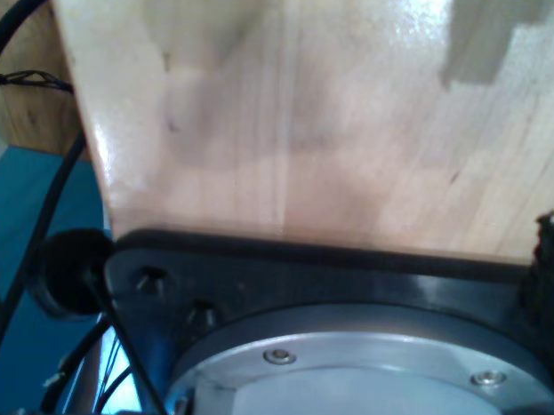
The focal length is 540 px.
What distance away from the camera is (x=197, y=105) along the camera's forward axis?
0.11 m

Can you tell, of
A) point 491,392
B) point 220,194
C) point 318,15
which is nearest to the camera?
point 318,15

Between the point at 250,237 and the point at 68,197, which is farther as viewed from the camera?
the point at 68,197

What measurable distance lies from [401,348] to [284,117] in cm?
6.5

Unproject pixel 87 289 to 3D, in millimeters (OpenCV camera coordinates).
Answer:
(-51, 22, 147)

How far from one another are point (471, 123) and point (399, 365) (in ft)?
0.21

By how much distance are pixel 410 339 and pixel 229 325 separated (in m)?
0.04

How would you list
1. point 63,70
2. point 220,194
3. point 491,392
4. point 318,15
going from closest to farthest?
1. point 318,15
2. point 220,194
3. point 491,392
4. point 63,70

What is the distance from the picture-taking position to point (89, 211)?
119.7 cm

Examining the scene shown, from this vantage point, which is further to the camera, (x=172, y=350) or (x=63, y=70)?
(x=63, y=70)

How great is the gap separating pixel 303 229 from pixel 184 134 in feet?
0.12

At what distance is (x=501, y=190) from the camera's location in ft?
0.38

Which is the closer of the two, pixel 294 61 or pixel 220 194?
pixel 294 61

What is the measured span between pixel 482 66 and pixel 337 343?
0.07 meters

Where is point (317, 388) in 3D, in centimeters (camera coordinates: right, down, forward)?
(1.0, 4.5, 13.4)

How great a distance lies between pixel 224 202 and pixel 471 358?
72mm

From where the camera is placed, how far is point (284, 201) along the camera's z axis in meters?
0.12

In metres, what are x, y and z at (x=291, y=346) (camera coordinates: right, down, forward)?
(0.004, 0.035, 0.135)

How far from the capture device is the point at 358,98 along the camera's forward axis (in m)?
0.10

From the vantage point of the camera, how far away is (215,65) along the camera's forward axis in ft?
0.33

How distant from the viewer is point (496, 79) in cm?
9.8

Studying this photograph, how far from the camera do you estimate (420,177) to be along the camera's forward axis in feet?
0.38

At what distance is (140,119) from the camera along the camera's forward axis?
111 mm
